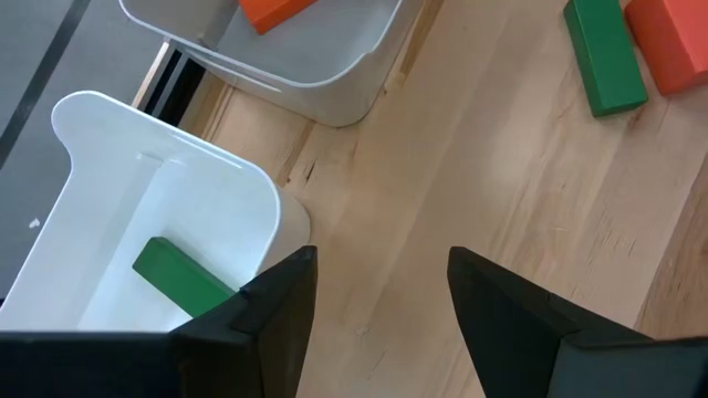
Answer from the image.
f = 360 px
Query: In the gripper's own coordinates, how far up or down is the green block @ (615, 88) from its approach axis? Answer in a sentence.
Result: For the arm to point straight at the green block @ (615, 88), its up/down shift in the gripper's own frame is 4.7 centimeters up.
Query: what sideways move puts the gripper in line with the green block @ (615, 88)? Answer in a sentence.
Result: Centering the tool tip on the green block @ (615, 88) calls for a sideways translation of 13.7 centimeters to the right.
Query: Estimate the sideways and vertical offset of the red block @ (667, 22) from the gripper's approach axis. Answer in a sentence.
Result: The alignment correction needed for the red block @ (667, 22) in the end effector's frame is 15.8 centimeters to the right and 8.1 centimeters up.
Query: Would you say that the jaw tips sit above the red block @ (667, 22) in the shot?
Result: No.
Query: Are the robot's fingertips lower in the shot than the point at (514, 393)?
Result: No.
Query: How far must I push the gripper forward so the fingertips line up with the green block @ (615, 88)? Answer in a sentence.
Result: In the pointing direction, the distance still to close between the jaws and the green block @ (615, 88) is 11.5 centimeters.
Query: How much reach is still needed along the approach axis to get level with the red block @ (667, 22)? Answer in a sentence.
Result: Counting only the direction the gripper points, the red block @ (667, 22) is ahead of the jaw tips by 11.7 centimeters.
